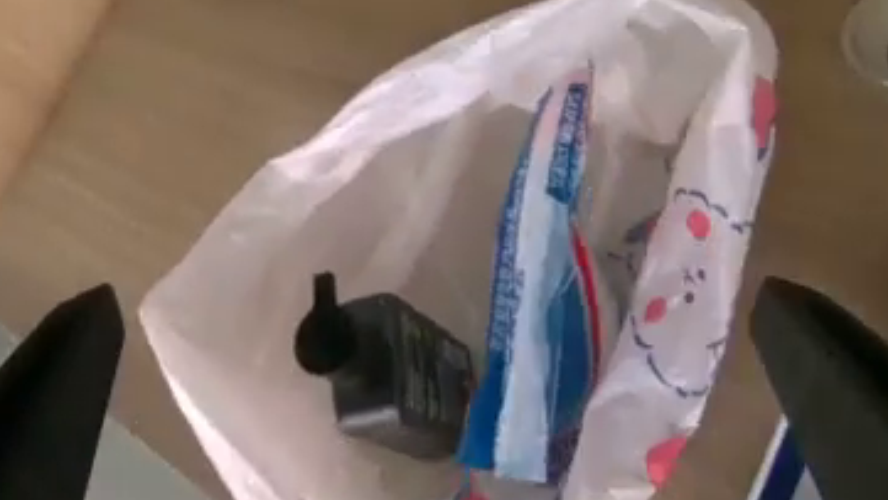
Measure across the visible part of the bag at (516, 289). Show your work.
True span ≈ 21.9 cm
Endpoints: (363, 92), (663, 479)
Span in pixels = √((663 − 363)² + (479 − 92)²) = 490 px
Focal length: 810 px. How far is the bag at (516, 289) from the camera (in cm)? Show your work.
Distance from the camera = focal length × true span / span in pixels = 810 × 21.9 / 490 = 36.2 cm
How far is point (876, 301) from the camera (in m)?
0.360
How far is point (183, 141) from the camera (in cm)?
60.9
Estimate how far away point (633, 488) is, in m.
0.327
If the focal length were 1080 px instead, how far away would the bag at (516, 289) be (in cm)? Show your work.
Distance from the camera = focal length × true span / span in pixels = 1080 × 21.9 / 490 = 48.3 cm
